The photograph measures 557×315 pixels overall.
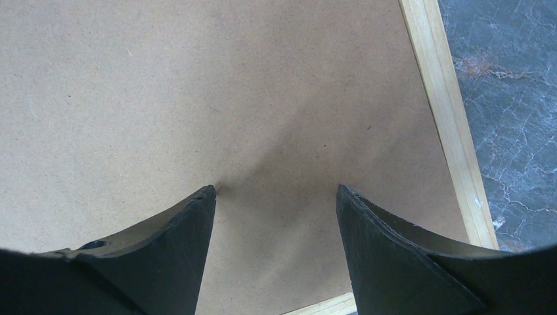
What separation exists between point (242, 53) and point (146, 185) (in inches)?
3.59

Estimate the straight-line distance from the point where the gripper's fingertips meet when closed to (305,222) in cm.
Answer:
3.4

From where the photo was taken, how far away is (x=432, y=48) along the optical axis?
146mm

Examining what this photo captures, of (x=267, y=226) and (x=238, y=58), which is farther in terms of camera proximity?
(x=267, y=226)

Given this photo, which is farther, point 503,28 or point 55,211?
point 55,211

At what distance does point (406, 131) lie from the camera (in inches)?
6.16

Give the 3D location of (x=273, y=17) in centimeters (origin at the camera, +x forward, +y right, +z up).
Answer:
(14.3, -0.2, 7.1)

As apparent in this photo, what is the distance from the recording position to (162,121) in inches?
6.02

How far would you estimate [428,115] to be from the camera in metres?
0.15

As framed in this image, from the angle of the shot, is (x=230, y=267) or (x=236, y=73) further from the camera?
(x=230, y=267)

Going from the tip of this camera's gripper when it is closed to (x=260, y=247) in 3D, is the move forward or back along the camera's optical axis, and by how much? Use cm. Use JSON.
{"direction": "forward", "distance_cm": 2.1}

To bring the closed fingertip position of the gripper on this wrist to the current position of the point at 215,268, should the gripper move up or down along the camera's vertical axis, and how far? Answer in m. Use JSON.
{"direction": "down", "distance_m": 0.051}

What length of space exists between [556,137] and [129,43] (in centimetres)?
23.6

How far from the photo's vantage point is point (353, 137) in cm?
15.8

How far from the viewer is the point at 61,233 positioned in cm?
16.8

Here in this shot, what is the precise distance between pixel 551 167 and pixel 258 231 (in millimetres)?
173

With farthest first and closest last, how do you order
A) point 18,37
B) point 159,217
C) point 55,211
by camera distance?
point 55,211
point 18,37
point 159,217

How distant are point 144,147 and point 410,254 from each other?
0.14m

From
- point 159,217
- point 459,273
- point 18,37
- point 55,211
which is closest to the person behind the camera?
point 459,273

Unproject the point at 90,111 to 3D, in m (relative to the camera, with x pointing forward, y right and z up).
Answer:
(0.151, -0.100, 0.026)

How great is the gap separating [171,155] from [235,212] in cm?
4.9

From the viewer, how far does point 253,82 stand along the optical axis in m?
0.15

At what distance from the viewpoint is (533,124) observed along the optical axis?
156 mm

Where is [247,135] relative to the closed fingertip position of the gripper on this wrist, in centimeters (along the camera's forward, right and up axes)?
(0.8, -1.5, 3.0)

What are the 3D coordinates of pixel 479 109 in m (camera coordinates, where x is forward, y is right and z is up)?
(0.154, 0.111, 0.027)

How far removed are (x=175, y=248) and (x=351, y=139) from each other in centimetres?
10.7

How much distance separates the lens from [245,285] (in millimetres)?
177
